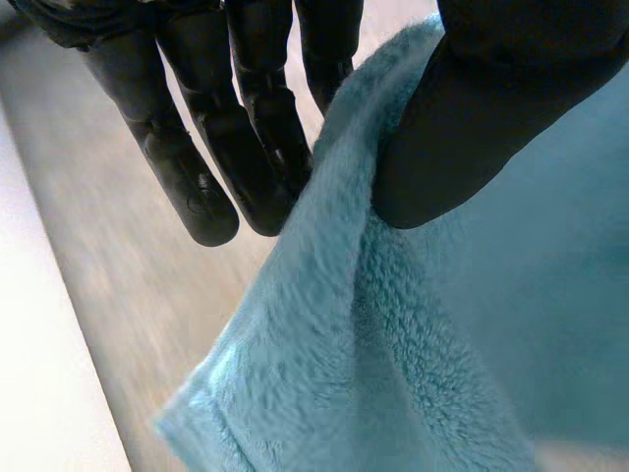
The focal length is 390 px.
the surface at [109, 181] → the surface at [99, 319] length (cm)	30.5
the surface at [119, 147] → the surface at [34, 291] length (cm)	35.5
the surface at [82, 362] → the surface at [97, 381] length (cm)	4.3
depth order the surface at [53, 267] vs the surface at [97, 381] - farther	surface at [53, 267]
